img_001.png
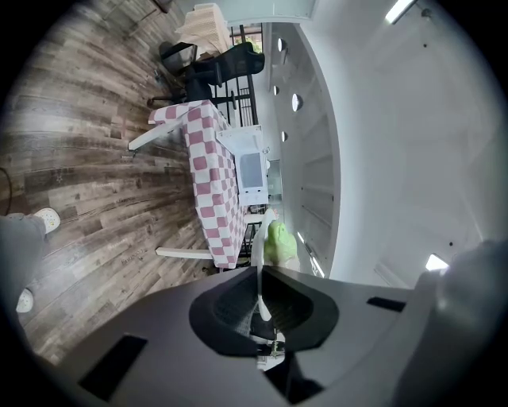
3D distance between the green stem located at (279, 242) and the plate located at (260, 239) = 0.02m
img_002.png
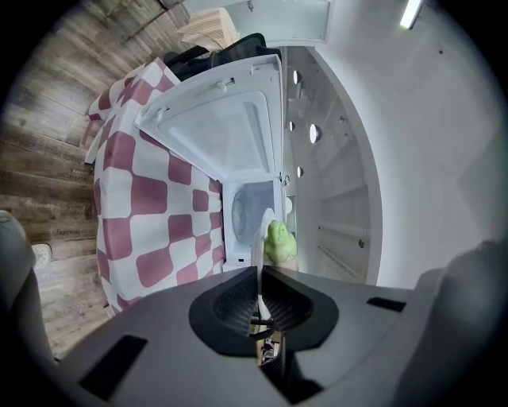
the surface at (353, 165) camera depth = 2.59m
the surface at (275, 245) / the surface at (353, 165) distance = 3.78m
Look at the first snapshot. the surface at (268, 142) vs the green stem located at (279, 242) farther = the surface at (268, 142)
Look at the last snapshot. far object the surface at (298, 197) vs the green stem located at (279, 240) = the surface at (298, 197)
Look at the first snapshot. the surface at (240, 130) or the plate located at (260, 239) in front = the plate located at (260, 239)
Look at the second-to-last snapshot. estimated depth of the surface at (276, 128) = 5.32m
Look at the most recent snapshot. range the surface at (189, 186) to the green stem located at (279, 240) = 0.31m
